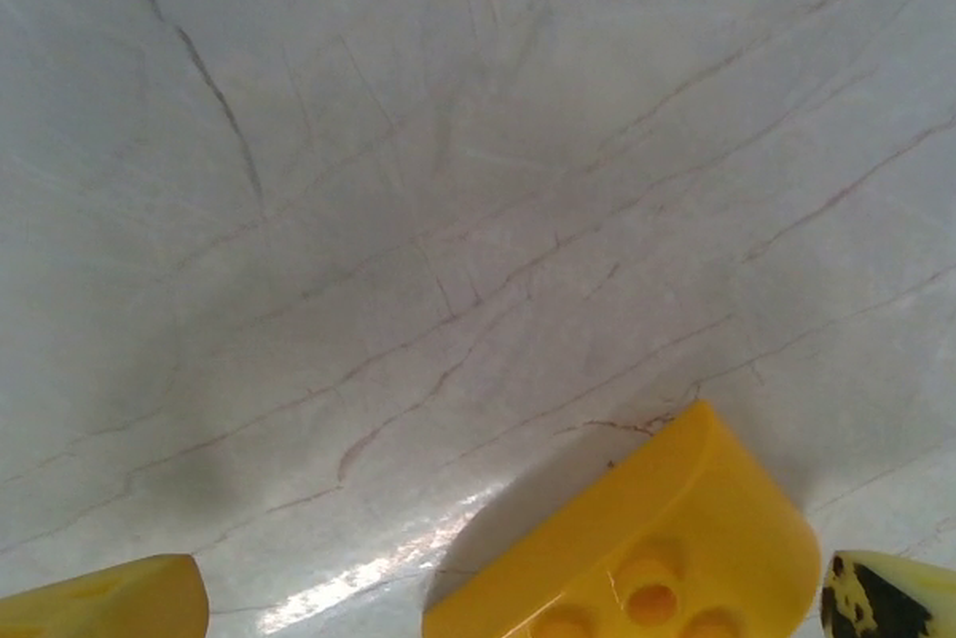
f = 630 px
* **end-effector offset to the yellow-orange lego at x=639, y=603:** 1.9 centimeters to the right, 0.1 centimeters down, 0.2 centimeters back.
